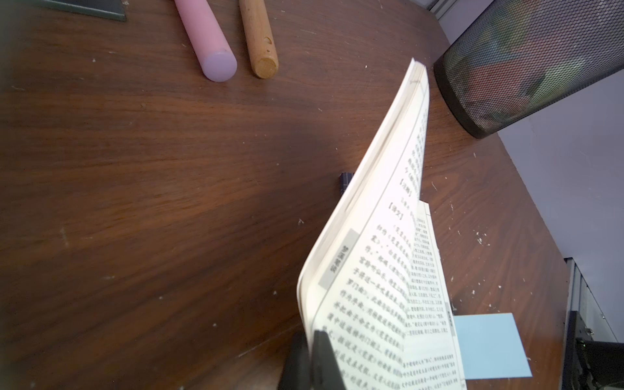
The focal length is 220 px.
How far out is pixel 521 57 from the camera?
1.100 ft

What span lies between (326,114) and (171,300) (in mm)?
197

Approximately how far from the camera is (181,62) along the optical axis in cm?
16.1

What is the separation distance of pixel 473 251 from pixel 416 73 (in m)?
0.26

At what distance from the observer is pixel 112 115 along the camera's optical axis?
12.9cm

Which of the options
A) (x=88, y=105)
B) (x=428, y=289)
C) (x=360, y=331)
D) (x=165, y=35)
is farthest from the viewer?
(x=428, y=289)

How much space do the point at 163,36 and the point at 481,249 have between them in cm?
42.0

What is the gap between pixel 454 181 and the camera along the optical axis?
1.093 ft

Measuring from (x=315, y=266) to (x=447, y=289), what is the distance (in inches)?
8.51

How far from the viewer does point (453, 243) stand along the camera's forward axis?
27.7 centimetres

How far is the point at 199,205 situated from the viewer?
0.14m

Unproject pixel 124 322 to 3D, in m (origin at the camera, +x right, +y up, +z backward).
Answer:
(-0.090, -0.051, -0.105)

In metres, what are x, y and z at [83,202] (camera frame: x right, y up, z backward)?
(-0.116, 0.003, -0.111)

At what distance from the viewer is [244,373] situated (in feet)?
0.41

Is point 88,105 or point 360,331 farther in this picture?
point 88,105

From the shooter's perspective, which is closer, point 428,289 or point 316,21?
point 428,289

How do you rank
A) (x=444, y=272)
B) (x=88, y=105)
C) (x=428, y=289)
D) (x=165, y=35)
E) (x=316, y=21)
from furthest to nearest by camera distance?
1. (x=316, y=21)
2. (x=444, y=272)
3. (x=428, y=289)
4. (x=165, y=35)
5. (x=88, y=105)

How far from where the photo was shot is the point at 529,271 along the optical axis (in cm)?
38.2

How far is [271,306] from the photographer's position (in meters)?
0.14

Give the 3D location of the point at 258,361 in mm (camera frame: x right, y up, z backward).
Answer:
(-32, -84, -129)

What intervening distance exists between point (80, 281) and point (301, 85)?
213 millimetres

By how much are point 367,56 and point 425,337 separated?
1.088ft

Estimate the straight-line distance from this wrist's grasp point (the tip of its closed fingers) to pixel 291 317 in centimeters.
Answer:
5.5

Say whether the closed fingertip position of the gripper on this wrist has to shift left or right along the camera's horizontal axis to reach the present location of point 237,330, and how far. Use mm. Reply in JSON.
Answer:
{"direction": "left", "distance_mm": 44}

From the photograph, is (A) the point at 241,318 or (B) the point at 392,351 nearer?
(B) the point at 392,351

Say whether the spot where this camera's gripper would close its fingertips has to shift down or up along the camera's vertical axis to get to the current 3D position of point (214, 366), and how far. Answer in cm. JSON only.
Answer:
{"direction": "down", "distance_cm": 2.9}

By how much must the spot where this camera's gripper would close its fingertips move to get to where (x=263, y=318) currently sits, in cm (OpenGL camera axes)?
(-3.1, -1.4, -4.2)
